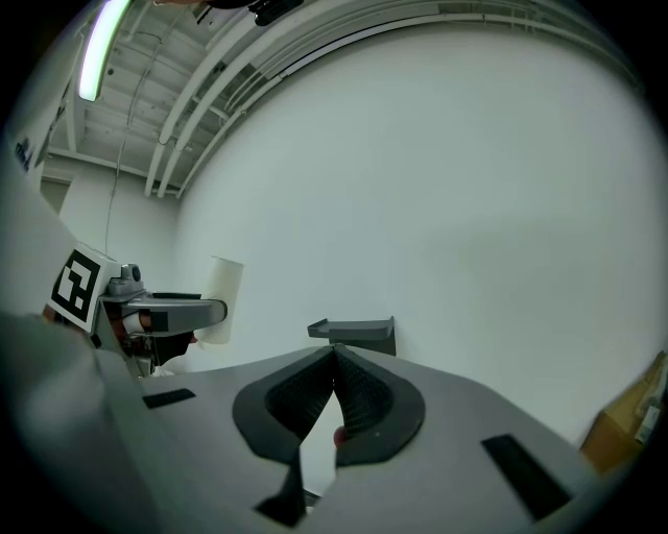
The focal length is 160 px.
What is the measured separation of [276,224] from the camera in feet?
1.687

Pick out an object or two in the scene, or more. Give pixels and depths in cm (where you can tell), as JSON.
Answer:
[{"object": "tube", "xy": [225, 280]}, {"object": "holder", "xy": [359, 332], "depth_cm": 28.4}]

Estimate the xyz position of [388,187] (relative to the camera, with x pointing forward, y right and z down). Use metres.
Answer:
(0.346, 0.131, -0.193)

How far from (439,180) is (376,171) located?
0.157 meters

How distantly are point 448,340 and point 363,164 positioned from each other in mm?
473

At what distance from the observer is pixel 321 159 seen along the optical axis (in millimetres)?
445

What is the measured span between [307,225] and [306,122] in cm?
47.1

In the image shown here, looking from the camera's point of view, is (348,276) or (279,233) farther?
(279,233)

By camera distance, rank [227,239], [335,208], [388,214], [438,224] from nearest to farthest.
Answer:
[438,224] → [388,214] → [335,208] → [227,239]

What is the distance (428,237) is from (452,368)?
0.293 m

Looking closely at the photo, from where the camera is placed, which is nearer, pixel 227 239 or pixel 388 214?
pixel 388 214

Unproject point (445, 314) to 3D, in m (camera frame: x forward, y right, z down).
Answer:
(0.281, 0.229, 0.098)

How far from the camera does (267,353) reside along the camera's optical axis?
50.9 centimetres

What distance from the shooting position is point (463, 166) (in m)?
0.265

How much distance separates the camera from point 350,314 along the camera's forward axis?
0.377m

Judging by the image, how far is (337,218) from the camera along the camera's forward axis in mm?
405

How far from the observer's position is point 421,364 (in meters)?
0.295

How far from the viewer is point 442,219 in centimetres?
29.1
